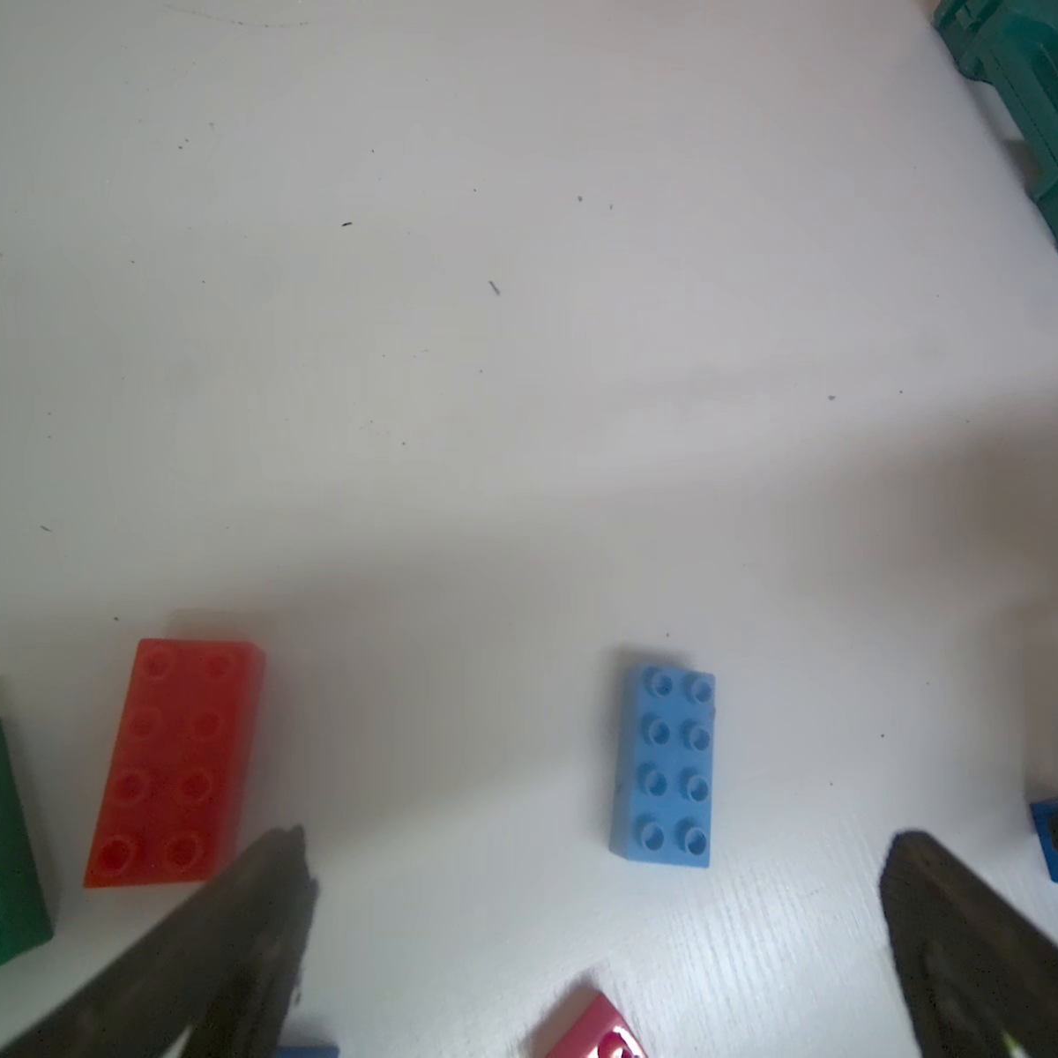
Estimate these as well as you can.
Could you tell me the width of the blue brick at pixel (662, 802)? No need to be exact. 3 cm
